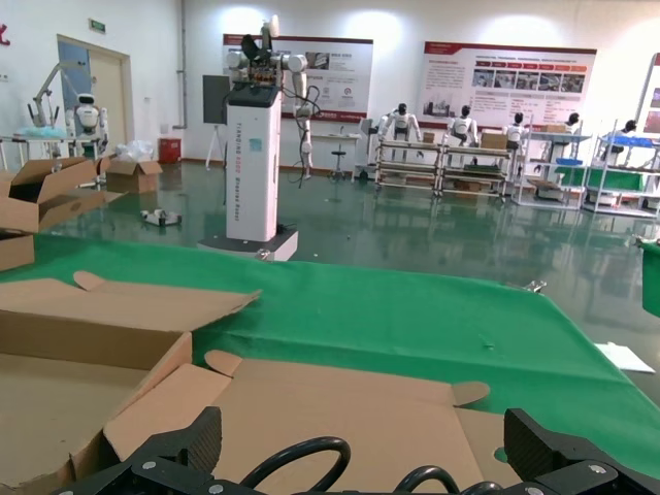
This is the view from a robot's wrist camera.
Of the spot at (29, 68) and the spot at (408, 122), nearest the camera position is the spot at (29, 68).
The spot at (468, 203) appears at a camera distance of 596 cm.
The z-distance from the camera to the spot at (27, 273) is 68 cm.
